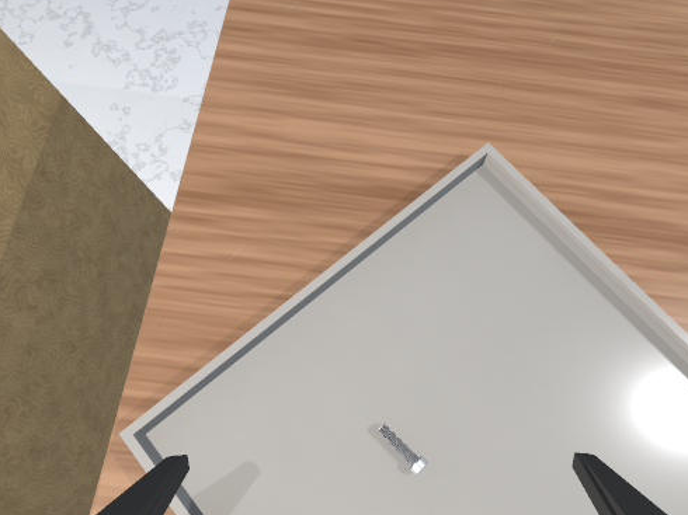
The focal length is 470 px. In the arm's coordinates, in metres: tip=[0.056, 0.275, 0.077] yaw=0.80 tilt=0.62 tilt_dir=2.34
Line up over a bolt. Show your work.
Bolt: at (403, 449)
Going straight down, the gripper lands at: (377, 445)
Offset right in the image ≈ 0.011 m
Offset up in the image ≈ -0.002 m
Image right, in the arm's axes = (cos(yaw), sin(yaw)) = (cos(0.80), sin(0.80)) = (0.697, 0.717)
Image up, in the arm's axes = (-sin(yaw), cos(yaw)) = (-0.717, 0.697)
Move = offset right × image right + offset up × image up = 0.011 × (0.697, 0.717) + (-0.002) × (-0.717, 0.697) = (0.009, 0.006) m
New position = tip + move = (0.056, 0.275) + (0.009, 0.006) = (0.065, 0.281) m
Distance to move = √(0.009² + 0.006²) = 0.011 m
Lined up before moving (within 0.02 m)? 0.011 < 0.02, so yes
